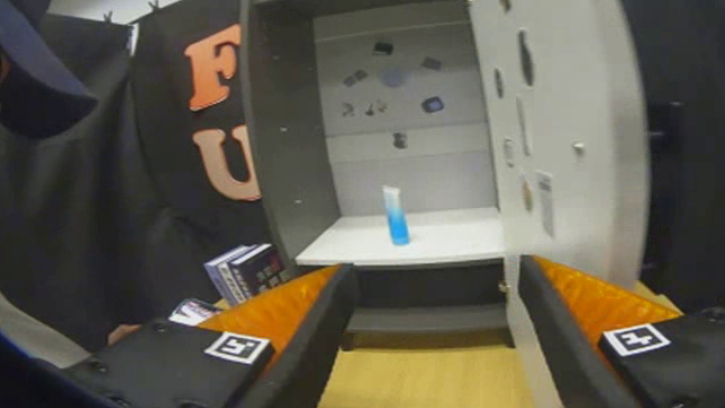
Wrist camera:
Could you estimate how far the point at (600, 297) is from the camera, in centimetres? Round it.
11 cm.
Could you estimate how far the point at (682, 52) is from the camera, in centimetres? Round it.
66 cm.
Could you estimate how far the point at (349, 165) is from the camera, in centimetres? Round it.
97 cm.
Could you estimate how far the point at (689, 23) is from the camera, in centimetres? Round it.
62 cm.
Could you estimate how far the point at (671, 58) is from the camera, in centimetres? Round it.
68 cm.
Could you estimate how far the point at (250, 185) is from the camera, in centimetres? Round it.
116 cm.
I want to know how far the point at (232, 300) is from the camera. In centimetres, please. Round it.
100 cm.
In the actual world, the point at (671, 58) is how far from the point at (689, 23), in centimetres? Round it.
16 cm.
